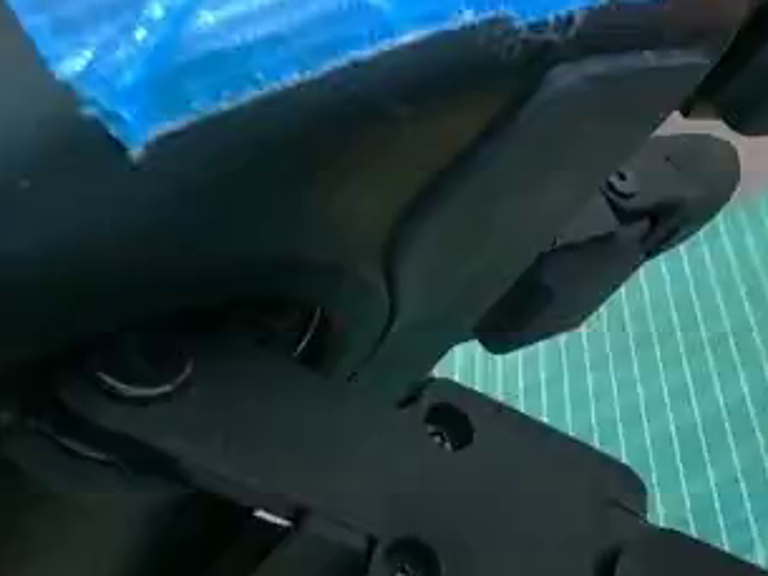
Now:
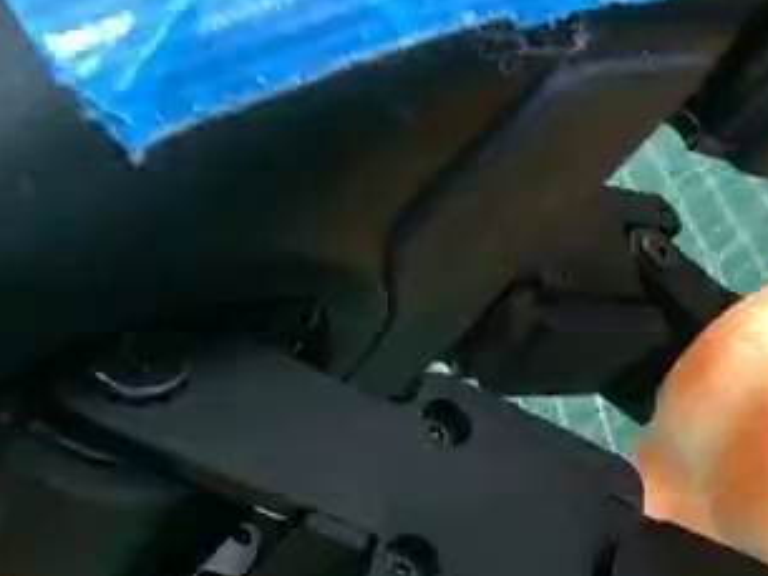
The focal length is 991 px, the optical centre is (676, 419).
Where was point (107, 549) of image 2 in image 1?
on the gripper
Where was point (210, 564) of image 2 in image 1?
on the gripper
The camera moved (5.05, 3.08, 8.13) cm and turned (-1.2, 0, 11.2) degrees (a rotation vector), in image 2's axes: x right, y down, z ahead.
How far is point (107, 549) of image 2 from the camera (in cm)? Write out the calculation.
Match in image 1: it moves with the camera, so can't triangulate
Estimated depth ~ 6.4 cm
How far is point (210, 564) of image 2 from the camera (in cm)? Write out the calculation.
Match in image 1: it moves with the camera, so can't triangulate
Estimated depth ~ 7.0 cm
